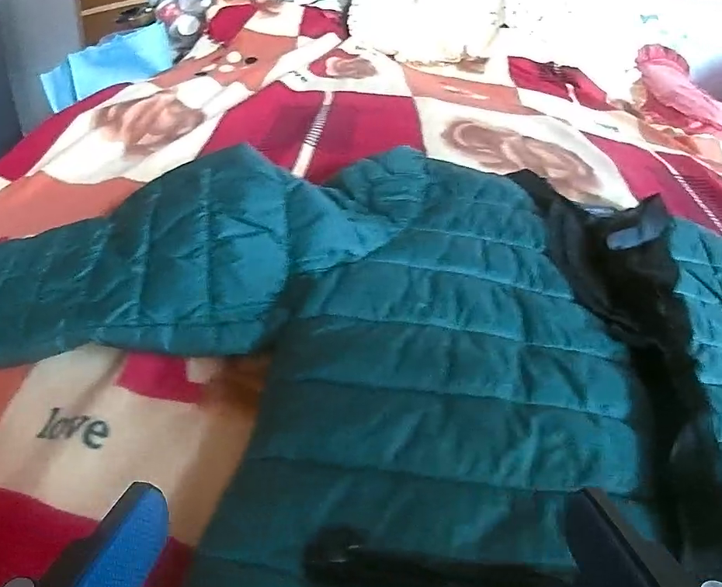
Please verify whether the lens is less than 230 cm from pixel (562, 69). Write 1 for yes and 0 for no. 1
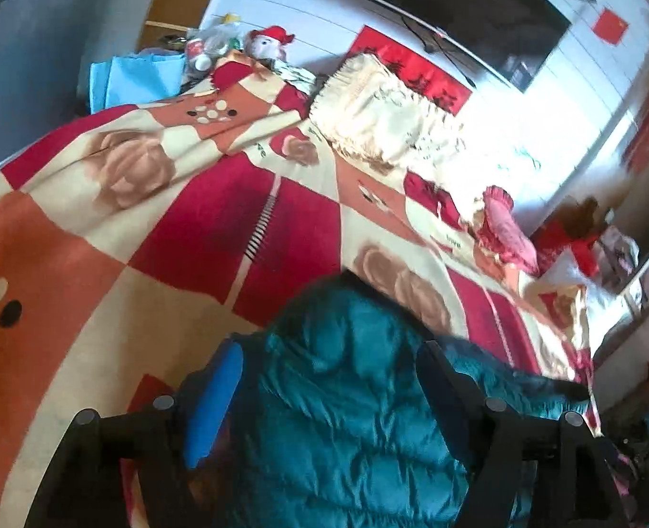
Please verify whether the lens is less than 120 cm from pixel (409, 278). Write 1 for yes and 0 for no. 1
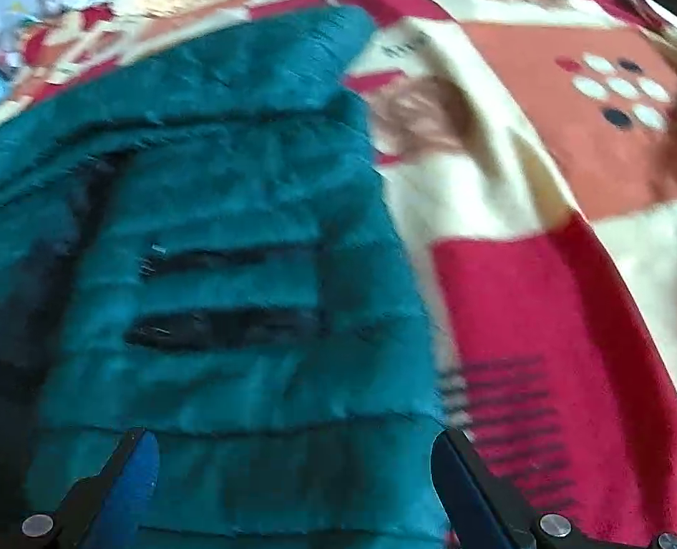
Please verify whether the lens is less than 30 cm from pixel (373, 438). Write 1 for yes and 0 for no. 1
